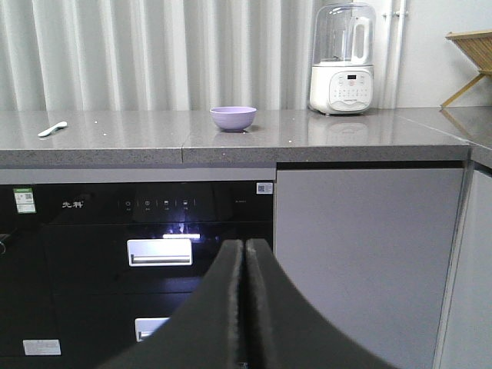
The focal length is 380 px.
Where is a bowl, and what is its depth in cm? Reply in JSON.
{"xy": [231, 118], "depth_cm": 105.4}
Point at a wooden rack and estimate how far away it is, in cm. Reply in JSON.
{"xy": [475, 44], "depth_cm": 127.1}
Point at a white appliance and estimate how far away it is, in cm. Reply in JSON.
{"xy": [342, 73], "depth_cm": 126.0}
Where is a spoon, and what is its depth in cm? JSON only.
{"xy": [62, 124], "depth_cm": 112.9}
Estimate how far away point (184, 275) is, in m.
1.000
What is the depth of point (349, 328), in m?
1.072
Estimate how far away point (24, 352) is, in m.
1.077
